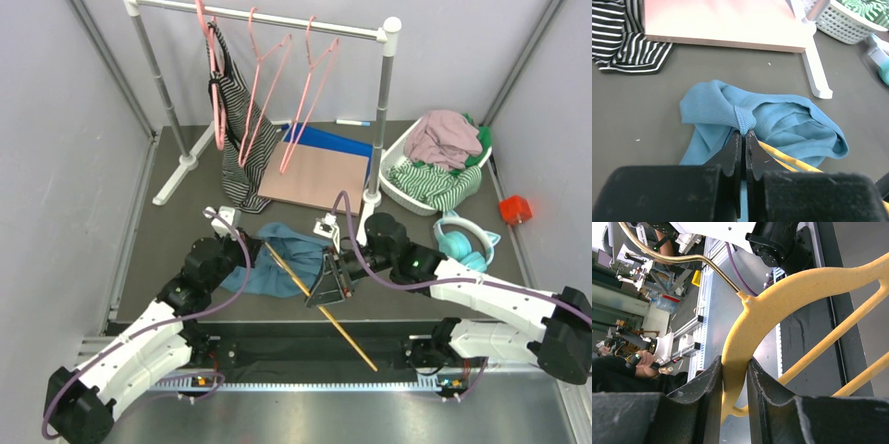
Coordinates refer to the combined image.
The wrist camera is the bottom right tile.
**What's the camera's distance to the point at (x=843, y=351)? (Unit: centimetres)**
31.4 centimetres

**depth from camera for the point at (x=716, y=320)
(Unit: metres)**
0.688 metres

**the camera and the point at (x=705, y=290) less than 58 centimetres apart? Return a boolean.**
false

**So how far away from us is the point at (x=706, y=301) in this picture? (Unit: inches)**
31.3 inches

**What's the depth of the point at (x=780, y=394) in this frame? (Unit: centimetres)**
7.3 centimetres

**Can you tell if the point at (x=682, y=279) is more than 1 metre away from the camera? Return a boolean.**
true

